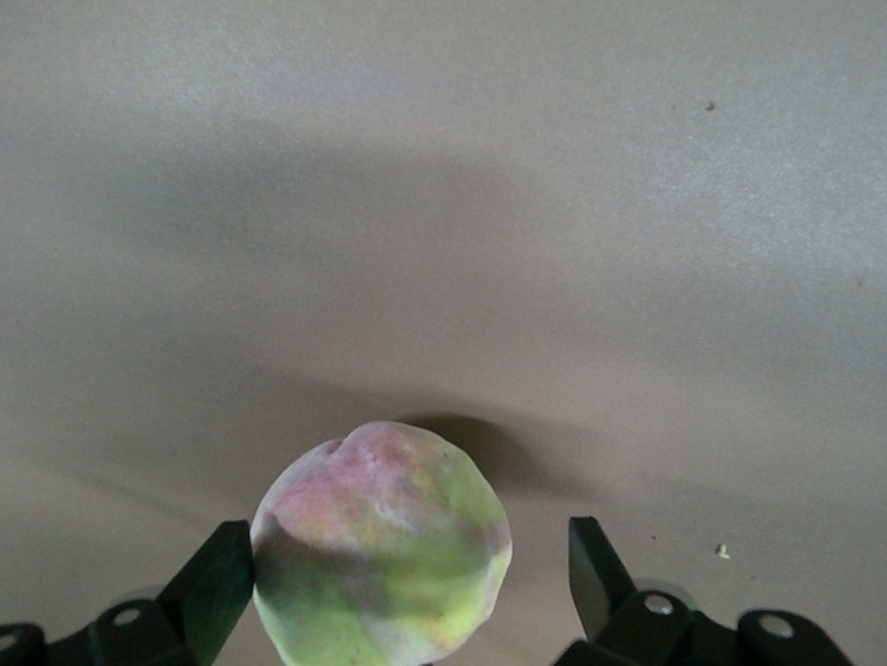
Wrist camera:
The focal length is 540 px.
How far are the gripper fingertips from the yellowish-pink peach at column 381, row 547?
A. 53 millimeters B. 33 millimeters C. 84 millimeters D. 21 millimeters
B
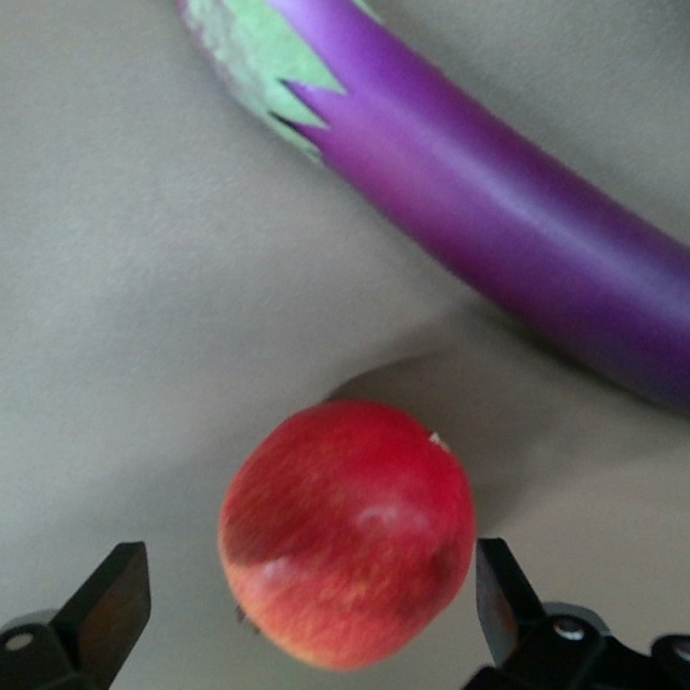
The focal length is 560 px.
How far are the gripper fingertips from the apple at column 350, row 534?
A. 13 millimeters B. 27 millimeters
B
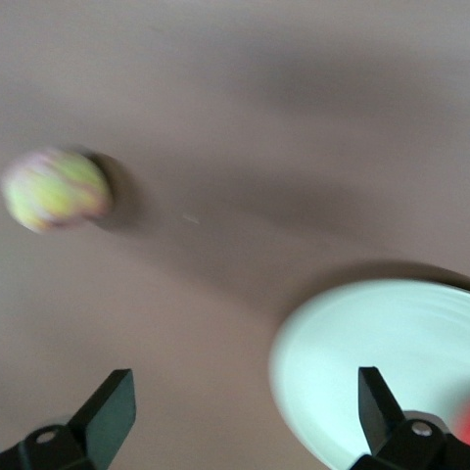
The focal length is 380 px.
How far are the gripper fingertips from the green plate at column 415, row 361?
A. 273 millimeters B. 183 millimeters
B
